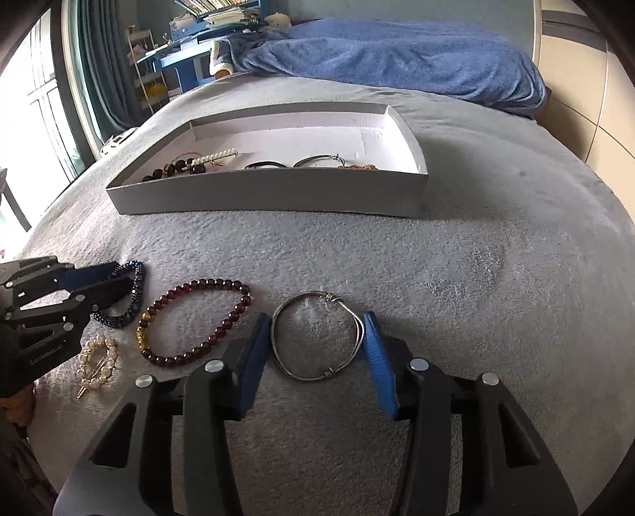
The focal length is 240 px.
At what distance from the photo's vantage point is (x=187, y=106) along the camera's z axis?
1.661ft

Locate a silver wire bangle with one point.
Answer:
[317,337]

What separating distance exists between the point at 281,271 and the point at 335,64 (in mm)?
925

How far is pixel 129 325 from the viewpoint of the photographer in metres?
0.118

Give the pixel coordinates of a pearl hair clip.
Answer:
(97, 363)

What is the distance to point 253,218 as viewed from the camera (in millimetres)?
175

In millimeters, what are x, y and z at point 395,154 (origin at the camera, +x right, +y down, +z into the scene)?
(85, -112, 231)

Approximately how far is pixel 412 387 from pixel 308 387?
0.048 meters

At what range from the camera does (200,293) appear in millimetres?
134

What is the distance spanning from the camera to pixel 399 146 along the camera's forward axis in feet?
0.735

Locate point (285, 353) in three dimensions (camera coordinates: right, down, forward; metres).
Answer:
(-0.014, 0.044, 0.109)

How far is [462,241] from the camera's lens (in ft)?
0.496

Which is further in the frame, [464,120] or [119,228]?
[464,120]

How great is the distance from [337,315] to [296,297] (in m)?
0.024

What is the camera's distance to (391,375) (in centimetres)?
7.3

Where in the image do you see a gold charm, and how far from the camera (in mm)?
[141, 337], 109 mm

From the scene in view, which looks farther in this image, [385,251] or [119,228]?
[119,228]

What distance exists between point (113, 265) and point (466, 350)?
9.70 inches

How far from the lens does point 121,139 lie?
110.2 cm

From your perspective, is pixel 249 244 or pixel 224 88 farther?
pixel 224 88

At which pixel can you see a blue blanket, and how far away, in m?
[397, 60], 0.622 m
